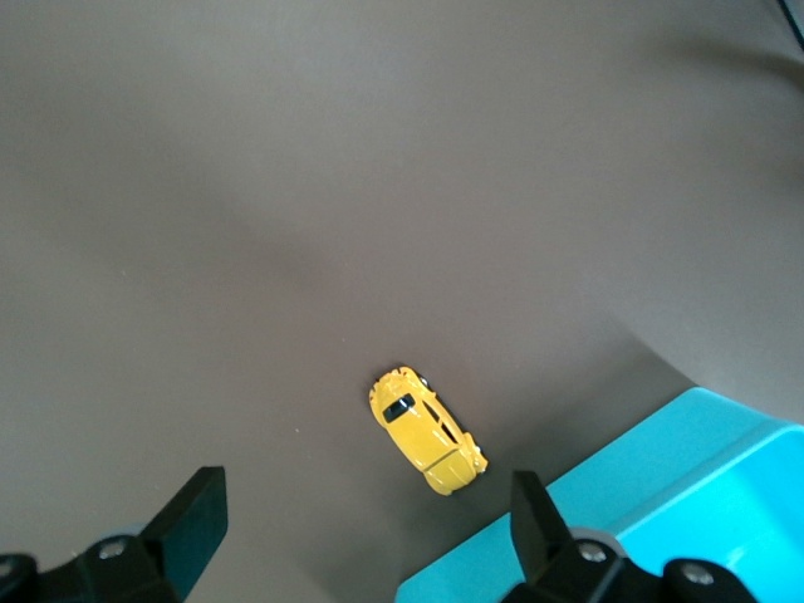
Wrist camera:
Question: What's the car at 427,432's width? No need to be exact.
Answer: The car at 427,432: about 5 centimeters.

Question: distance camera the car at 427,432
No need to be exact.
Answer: 35 centimeters, roughly.

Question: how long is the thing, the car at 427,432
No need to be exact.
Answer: Around 10 centimeters long.

